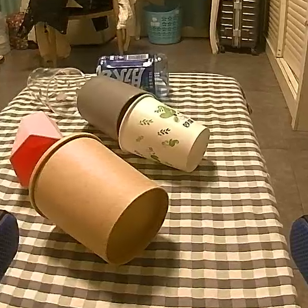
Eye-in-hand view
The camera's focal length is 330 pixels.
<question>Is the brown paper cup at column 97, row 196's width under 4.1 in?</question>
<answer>yes</answer>
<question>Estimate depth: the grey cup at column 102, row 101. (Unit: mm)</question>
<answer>That's 392 mm.</answer>
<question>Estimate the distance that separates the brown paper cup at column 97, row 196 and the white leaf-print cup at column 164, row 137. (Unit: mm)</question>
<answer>~123 mm</answer>
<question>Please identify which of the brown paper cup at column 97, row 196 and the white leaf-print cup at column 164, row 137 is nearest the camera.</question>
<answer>Pretty sure it's the brown paper cup.</answer>
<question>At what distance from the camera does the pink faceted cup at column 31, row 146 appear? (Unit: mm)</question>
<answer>Somewhere near 306 mm.</answer>
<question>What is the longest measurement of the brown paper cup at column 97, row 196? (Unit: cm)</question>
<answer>Estimated 11.1 cm.</answer>
